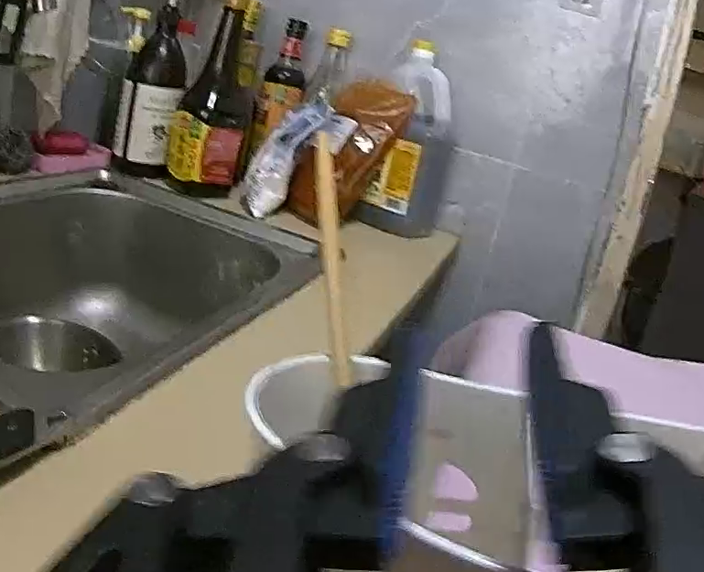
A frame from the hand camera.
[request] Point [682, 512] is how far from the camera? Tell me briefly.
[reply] Depth: 62 millimetres.
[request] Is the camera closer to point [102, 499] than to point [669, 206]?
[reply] yep
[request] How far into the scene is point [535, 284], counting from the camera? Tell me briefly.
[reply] 790 millimetres from the camera.
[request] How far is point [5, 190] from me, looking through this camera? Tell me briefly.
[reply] The depth is 533 millimetres.
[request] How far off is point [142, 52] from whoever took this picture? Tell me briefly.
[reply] 671 millimetres.
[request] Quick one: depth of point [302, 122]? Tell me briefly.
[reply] 688 millimetres or so.
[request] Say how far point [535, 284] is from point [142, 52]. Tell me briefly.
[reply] roughly 643 millimetres
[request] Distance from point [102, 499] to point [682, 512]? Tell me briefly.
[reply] I'd say 234 millimetres.
